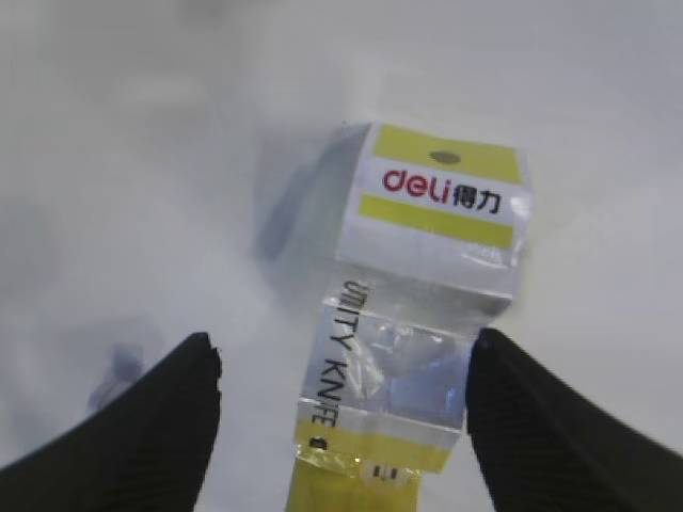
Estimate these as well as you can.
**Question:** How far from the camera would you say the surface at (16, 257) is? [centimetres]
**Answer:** From the viewpoint of this photo, the surface at (16, 257) is 15.1 cm away.

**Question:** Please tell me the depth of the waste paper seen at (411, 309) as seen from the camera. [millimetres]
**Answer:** From the lens, the waste paper seen at (411, 309) is about 119 mm away.

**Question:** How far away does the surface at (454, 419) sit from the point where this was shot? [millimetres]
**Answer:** Along the camera's viewing axis, the surface at (454, 419) is 124 mm out.

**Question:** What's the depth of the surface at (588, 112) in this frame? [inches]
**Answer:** In camera coordinates, the surface at (588, 112) has a depth of 5.0 in.

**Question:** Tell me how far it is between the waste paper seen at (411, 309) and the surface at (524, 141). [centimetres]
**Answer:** The distance from the waste paper seen at (411, 309) to the surface at (524, 141) is 5.1 cm.

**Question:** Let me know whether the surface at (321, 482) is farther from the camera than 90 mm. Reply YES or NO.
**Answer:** YES

